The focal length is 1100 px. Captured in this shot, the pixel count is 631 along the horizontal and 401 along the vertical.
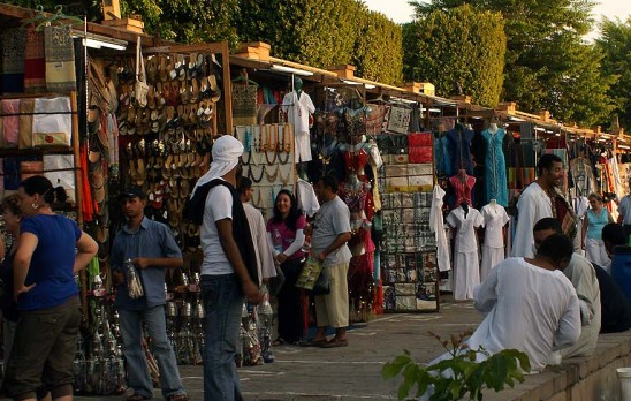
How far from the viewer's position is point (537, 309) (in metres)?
6.80

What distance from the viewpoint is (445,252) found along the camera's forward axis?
12.8 metres

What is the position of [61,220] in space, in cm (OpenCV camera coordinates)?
(-143, 11, 626)

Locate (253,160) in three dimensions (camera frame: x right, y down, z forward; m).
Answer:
(-0.59, -0.38, 10.47)

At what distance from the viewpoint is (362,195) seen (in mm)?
11500

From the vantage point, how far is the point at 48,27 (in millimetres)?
8188

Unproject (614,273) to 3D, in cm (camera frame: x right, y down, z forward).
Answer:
(269, 66, 977)

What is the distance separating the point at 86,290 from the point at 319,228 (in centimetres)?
272

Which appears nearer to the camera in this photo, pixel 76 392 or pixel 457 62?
pixel 76 392

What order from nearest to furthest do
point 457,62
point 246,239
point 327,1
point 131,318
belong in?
1. point 246,239
2. point 131,318
3. point 327,1
4. point 457,62

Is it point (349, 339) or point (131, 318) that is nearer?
point (131, 318)

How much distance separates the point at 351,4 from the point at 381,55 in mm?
2581

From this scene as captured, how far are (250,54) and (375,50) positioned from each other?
20.3 meters

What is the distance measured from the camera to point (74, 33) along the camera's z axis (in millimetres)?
8362

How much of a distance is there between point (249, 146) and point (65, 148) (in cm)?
270

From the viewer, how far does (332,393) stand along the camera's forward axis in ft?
25.9

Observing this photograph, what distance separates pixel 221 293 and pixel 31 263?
1.15m

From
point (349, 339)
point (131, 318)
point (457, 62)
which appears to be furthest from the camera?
point (457, 62)

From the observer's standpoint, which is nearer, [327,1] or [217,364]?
[217,364]

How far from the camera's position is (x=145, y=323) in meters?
8.00

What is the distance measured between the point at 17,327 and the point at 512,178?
10.1m

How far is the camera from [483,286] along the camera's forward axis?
23.0 ft

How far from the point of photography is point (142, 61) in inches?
359
